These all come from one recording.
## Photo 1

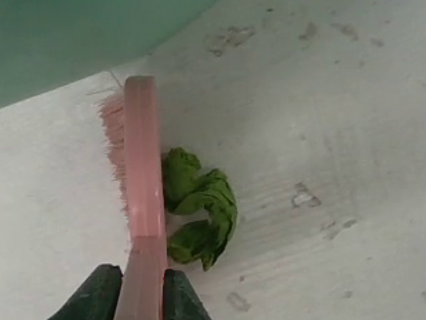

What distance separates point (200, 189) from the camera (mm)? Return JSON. {"value_mm": 273}
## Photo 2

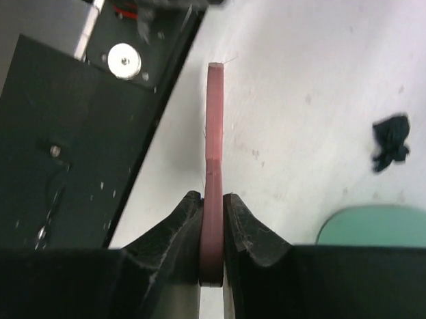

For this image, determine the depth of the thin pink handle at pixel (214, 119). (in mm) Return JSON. {"value_mm": 146}
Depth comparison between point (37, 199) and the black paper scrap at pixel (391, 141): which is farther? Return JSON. {"value": "black paper scrap at pixel (391, 141)"}
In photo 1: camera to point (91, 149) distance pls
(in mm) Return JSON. {"value_mm": 277}
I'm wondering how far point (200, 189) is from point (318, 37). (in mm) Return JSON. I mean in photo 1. {"value_mm": 83}
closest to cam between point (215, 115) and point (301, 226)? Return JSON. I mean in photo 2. {"value": "point (215, 115)"}
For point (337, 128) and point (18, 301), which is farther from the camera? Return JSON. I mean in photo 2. {"value": "point (337, 128)"}
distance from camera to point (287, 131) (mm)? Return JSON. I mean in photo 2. {"value_mm": 328}
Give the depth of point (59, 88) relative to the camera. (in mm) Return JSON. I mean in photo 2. {"value_mm": 270}
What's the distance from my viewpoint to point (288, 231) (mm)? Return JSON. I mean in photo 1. {"value_mm": 282}
